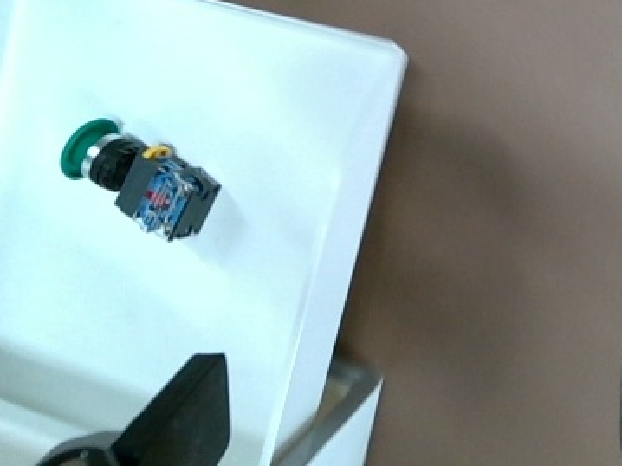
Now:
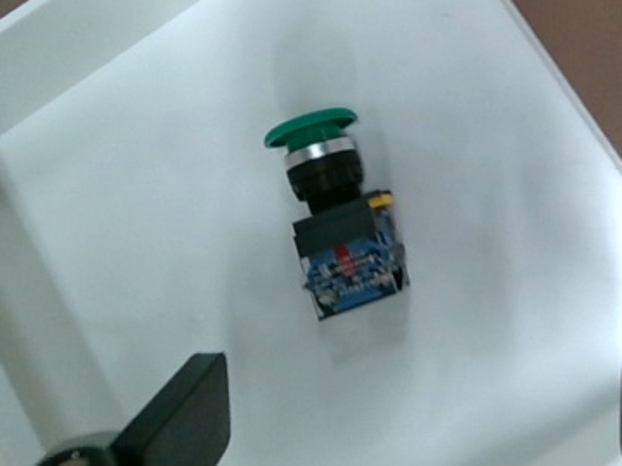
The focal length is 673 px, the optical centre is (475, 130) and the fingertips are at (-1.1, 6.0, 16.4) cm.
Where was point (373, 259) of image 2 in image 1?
[169, 183]
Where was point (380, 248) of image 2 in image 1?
[168, 174]
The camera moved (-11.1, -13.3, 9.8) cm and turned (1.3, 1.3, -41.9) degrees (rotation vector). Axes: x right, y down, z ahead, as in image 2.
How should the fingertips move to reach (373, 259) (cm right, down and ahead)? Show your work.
Match in image 1: (169, 183)
Lens distortion: small
Corrected for the turn = (169, 183) rotated by (-1.3, -1.3, 41.9) degrees = (190, -28)
Shift in y = -28 − 259 = -287 px
Pixels from centre = -28 − 130 = -158 px
Depth = (focal length × move down − pixels from centre × move ahead) ÷ shift = (673 × (-13.3) − (-158) × 9.8) ÷ (-287) = (-8950.9 − (-1548.4)) ÷ (-287) = -7402.5 ÷ (-287) = 25.8 cm
Right of the camera = (x − centre x) × depth ÷ focal length = (373 − 475) × 25.8 ÷ 673 = -3.9 cm
Down from the camera = (y − centre y) × depth ÷ focal length = (259 − 130) × 25.8 ÷ 673 = 4.9 cm
Offset = (right, down, depth) − fingertips = (-3.9, 4.9, 25.8) − (-1.1, 6.0, 16.4) = (-2.8, -1.1, 9.4) cm
Between the fingers? no
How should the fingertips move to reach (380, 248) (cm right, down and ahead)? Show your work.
Match in image 1: (168, 174)
Lens distortion: small
Corrected for the turn = (168, 174) rotated by (-1.3, -1.3, 41.9) degrees = (196, -35)
Shift in y = -35 − 248 = -283 px
Pixels from centre = -35 − 130 = -165 px
Depth = (focal length × move down − pixels from centre × move ahead) ÷ shift = (673 × (-13.3) − (-165) × 9.8) ÷ (-283) = (-8950.9 − (-1617)) ÷ (-283) = -7333.9 ÷ (-283) = 25.9 cm
Right of the camera = (x − centre x) × depth ÷ focal length = (380 − 475) × 25.9 ÷ 673 = -3.7 cm
Down from the camera = (y − centre y) × depth ÷ focal length = (248 − 130) × 25.9 ÷ 673 = 4.5 cm
Offset = (right, down, depth) − fingertips = (-3.7, 4.5, 25.9) − (-1.1, 6.0, 16.4) = (-2.6, -1.5, 9.5) cm
Between the fingers? no
